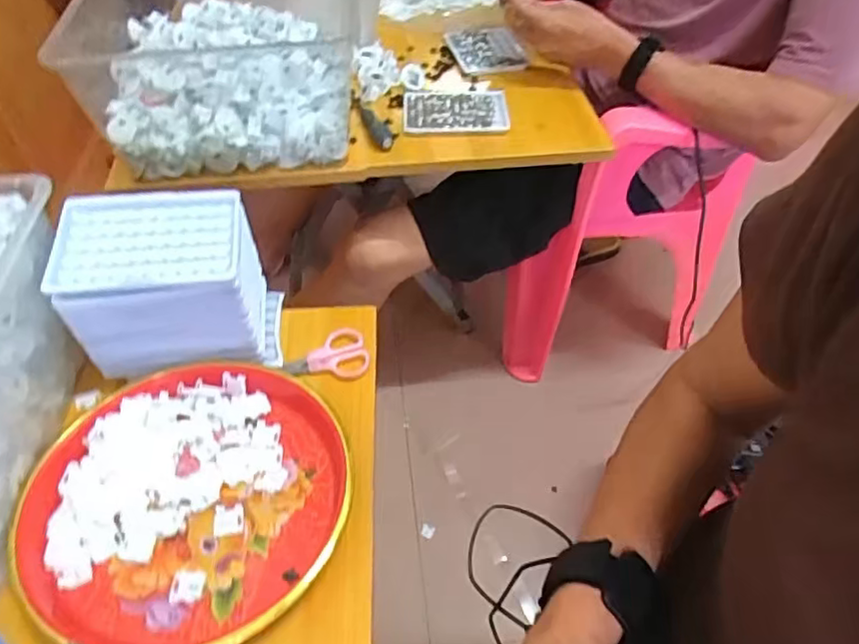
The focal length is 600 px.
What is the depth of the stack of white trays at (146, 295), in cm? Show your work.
Edge pixels: (44, 295), (276, 295)
True span ~ 18.5 cm
Span in the image = 276 - 44 = 232 px
Depth = focal length * true span / span in the image = 600 * 18.5 / 232 = 47.8 cm
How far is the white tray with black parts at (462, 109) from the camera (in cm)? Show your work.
Edge pixels: (403, 114), (508, 111)
True span ~ 13.5 cm
Span in the image = sqrt((508 - 403)**2 + (114 - 111)**2) = 105 px
Depth = focal length * true span / span in the image = 600 * 13.5 / 105 = 77.1 cm
